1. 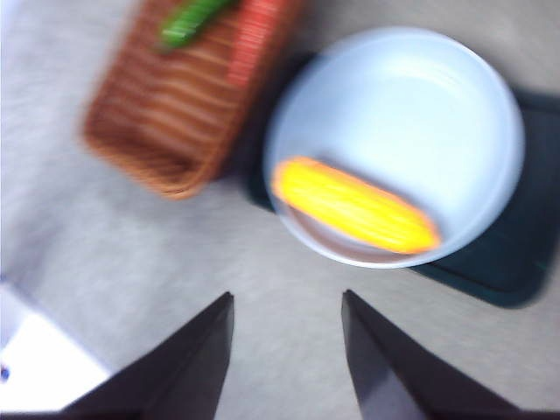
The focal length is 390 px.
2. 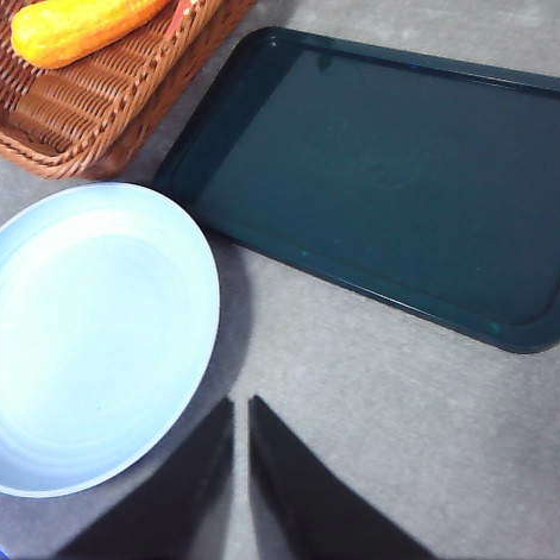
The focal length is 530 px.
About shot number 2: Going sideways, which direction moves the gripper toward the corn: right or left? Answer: left
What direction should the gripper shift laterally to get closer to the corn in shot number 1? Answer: right
